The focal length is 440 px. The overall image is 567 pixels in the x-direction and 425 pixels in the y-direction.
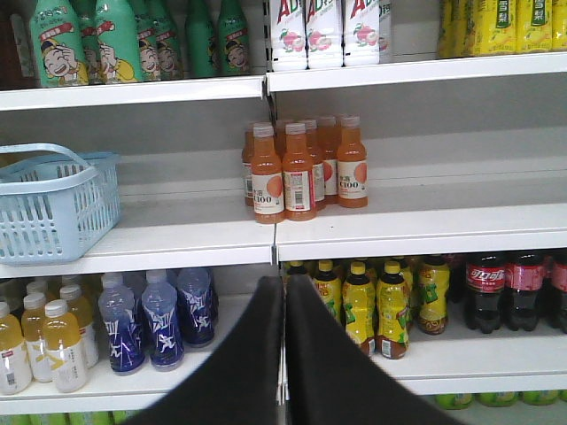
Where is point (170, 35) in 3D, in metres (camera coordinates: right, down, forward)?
(-0.227, -0.335, 0.904)

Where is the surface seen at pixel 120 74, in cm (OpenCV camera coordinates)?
(-27.1, -20.9, 74.3)

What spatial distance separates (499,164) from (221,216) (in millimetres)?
695

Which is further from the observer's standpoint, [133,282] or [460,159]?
[460,159]

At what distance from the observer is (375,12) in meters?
0.762

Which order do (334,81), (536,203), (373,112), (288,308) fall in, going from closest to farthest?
1. (288,308)
2. (334,81)
3. (536,203)
4. (373,112)

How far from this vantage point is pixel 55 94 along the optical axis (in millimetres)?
708

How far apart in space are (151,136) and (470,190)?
2.562ft

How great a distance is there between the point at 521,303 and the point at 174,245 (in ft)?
2.444

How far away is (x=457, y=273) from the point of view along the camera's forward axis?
103.0 centimetres

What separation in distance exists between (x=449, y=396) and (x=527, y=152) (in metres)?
0.630

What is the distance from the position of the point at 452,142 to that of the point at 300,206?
1.490 feet

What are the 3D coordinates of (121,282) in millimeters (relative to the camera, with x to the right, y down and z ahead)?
(-327, 171, 905)

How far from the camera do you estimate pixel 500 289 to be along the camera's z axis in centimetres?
95.3

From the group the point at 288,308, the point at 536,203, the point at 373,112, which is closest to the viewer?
the point at 288,308

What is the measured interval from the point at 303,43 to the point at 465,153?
543mm

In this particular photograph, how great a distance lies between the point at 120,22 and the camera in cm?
72.7

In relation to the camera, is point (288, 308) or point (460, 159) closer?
point (288, 308)

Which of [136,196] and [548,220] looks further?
[136,196]

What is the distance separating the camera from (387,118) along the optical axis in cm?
107.5

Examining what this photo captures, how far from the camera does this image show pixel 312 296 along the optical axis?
0.103 metres

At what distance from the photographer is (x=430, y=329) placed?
3.227 ft

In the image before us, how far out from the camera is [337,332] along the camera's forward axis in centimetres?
8.8
